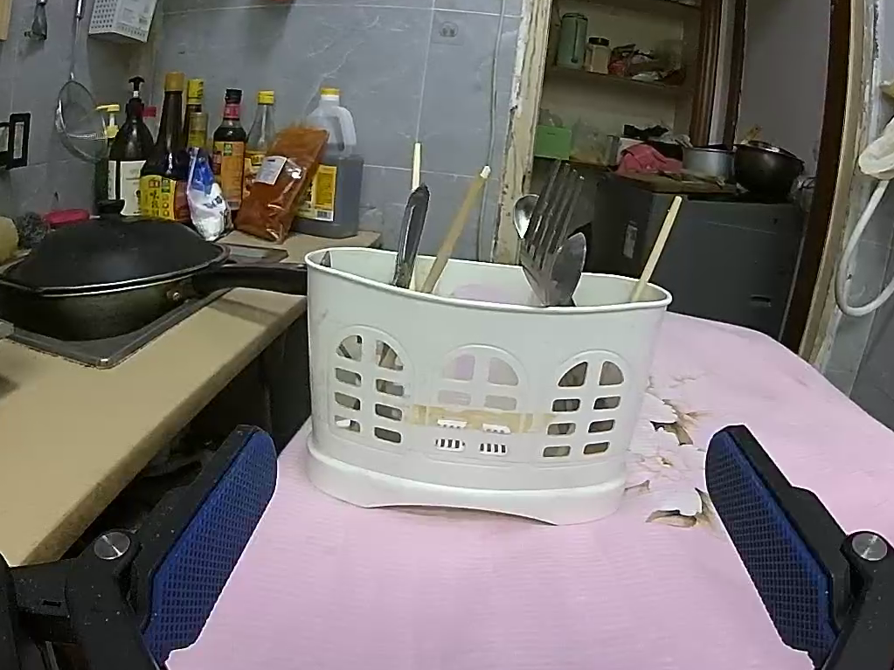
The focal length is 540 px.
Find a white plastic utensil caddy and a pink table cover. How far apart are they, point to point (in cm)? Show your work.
White plastic utensil caddy: at (482, 390), depth: about 24.5 cm
Pink table cover: at (482, 634), depth: about 18.7 cm
Difference across the image: about 9.5 cm
Depth difference = 24.5 - 18.7 = 5.8 cm
Straight-line distance = sqrt(difference across the image^2 + depth difference^2) = sqrt(9.5^2 + 5.8^2) = 11.1 cm
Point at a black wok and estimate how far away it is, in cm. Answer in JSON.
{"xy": [106, 277], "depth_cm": 44.7}
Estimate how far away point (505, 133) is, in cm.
91.9
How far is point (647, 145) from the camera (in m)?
1.956
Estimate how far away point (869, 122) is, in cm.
87.0
